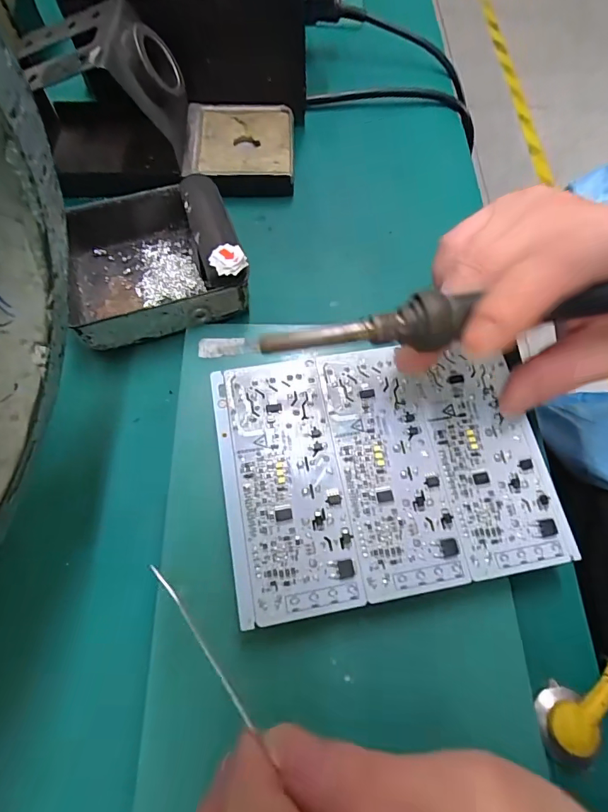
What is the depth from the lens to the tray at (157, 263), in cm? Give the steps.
Edges: (69, 313), (249, 265)
Real size parallel to the image plane ≈ 9.8 cm
Apparent size = √((249 - 69)² + (313 - 265)²) = 186 px
Focal length ≈ 430 px
Depth = focal length × real size / apparent size = 430 × 9.8 / 186 = 22.7 cm
